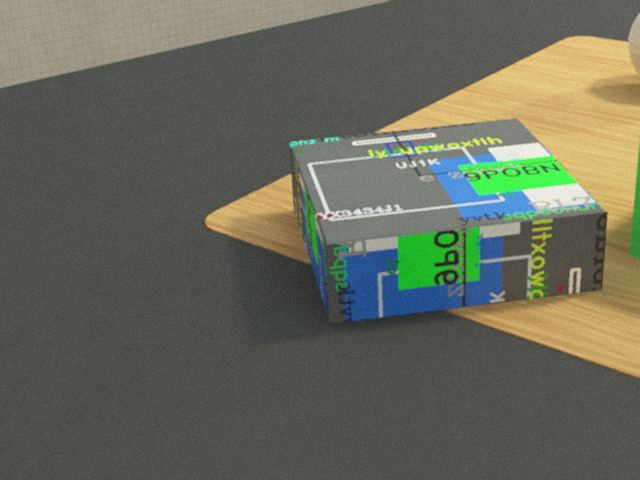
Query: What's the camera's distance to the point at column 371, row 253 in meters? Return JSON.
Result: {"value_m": 0.461}
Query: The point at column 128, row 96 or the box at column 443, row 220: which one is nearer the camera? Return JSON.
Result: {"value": "box at column 443, row 220"}
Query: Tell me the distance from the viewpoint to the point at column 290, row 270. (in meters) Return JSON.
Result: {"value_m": 0.525}
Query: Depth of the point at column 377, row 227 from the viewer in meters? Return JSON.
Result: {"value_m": 0.467}
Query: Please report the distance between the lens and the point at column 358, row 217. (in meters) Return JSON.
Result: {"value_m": 0.477}
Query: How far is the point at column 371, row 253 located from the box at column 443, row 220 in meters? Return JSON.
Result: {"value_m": 0.037}
